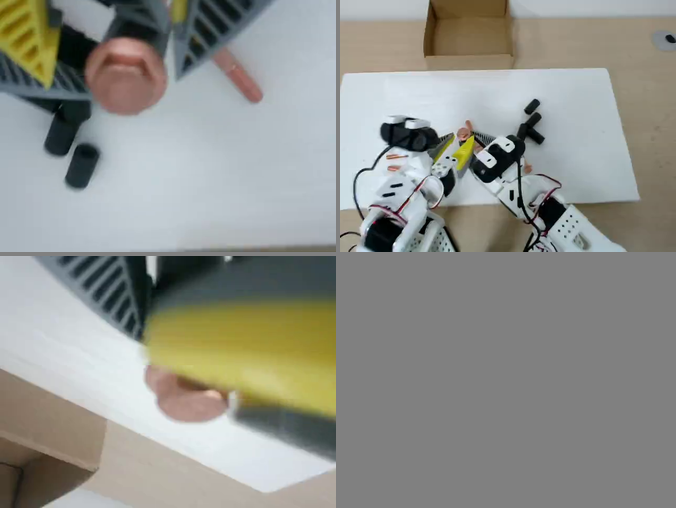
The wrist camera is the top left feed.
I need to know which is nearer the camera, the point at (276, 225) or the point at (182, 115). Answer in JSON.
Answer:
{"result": "point at (276, 225)"}
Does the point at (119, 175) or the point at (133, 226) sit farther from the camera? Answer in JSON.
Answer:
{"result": "point at (119, 175)"}
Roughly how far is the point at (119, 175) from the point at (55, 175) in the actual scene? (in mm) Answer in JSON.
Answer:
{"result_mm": 87}
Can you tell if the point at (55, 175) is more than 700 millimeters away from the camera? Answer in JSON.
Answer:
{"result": false}
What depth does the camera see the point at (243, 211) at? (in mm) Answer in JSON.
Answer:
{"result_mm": 276}
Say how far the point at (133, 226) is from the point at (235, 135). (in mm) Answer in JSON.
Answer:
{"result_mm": 189}
